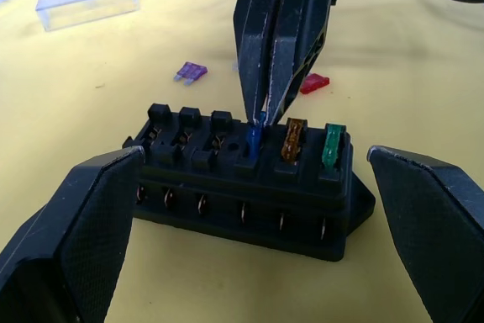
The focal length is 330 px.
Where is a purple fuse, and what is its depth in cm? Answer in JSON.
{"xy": [191, 71], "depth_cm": 24.1}
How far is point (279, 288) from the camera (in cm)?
12.4
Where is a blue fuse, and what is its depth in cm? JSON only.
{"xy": [255, 132], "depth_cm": 12.9}
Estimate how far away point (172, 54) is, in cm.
26.9
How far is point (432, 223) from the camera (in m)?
0.072
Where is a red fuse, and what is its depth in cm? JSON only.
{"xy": [314, 82], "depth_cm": 20.8}
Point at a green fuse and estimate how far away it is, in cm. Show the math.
Position in the image: (329, 156)
Endpoints: (327, 170), (336, 124)
Span in pixels = sqrt((336 - 327)^2 + (170 - 124)^2) = 47 px
Real span: about 1.7 cm
Distance = focal length * real span / span in pixels = 330 * 1.7 / 47 = 11.9 cm
